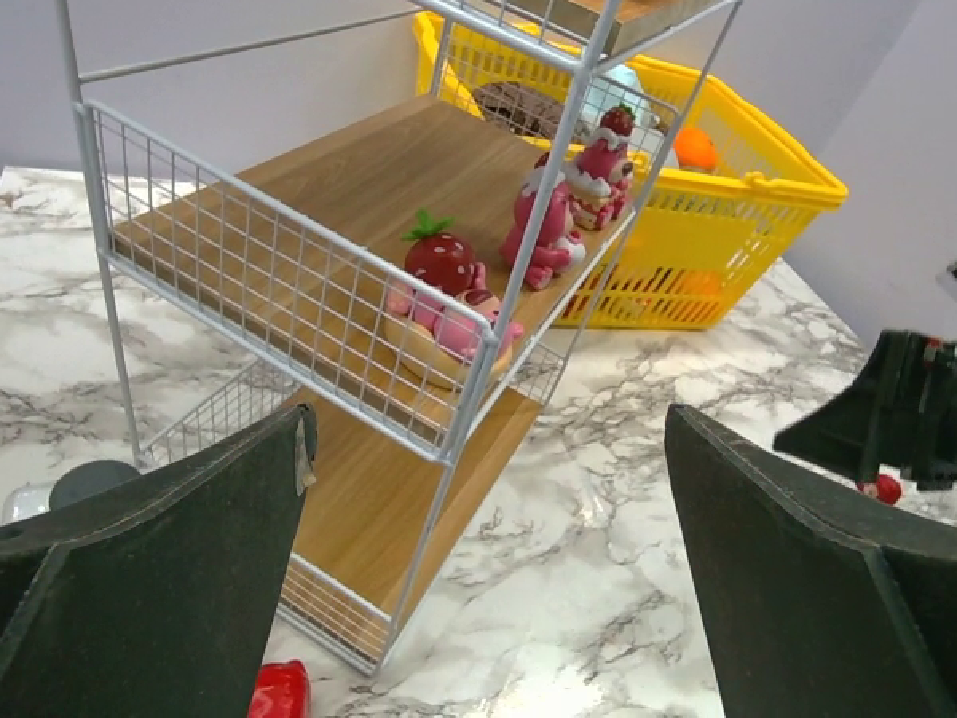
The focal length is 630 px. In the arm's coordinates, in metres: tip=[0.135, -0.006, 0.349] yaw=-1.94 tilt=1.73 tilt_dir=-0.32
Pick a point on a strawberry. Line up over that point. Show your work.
Strawberry: pixel (441, 259)
Where the gripper would land: below the picture
Gap right in the picture ~ -0.014 m
Gap up in the picture ~ 0.123 m
Picture right, in the arm's axes = (cos(yaw), sin(yaw)) = (cos(-1.94), sin(-1.94)) = (-0.361, -0.933)
Picture up, in the arm's axes = (-sin(yaw), cos(yaw)) = (0.933, -0.361)
Move = gap right * picture right + gap up * picture up = -0.014 * (-0.361, -0.933) + 0.123 * (0.933, -0.361) = (0.120, -0.031) m
Goal = tip + move = (0.135, -0.006) + (0.120, -0.031) = (0.255, -0.037) m
Distance to move = sqrt(0.120**2 + (-0.031)**2) = 0.124 m
Lined up before the move (within 0.02 m)? 0.124 >= 0.02, so no
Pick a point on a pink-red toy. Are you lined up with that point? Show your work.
Pink-red toy: pixel (600, 174)
Where the gripper would land: below the picture
Gap right in the picture ~ 0.077 m
Gap up in the picture ~ 0.273 m
Picture right, in the arm's axes = (cos(yaw), sin(yaw)) = (cos(-1.94), sin(-1.94)) = (-0.361, -0.933)
Picture up, in the arm's axes = (-sin(yaw), cos(yaw)) = (0.933, -0.361)
Move = gap right * picture right + gap up * picture up = 0.077 * (-0.361, -0.933) + 0.273 * (0.933, -0.361) = (0.227, -0.170) m
Goal = tip + move = (0.135, -0.006) + (0.227, -0.170) = (0.362, -0.176) m
Distance to move = sqrt(0.227**2 + (-0.170)**2) = 0.284 m
Lined up (within 0.02 m)? 0.284 >= 0.02, so no
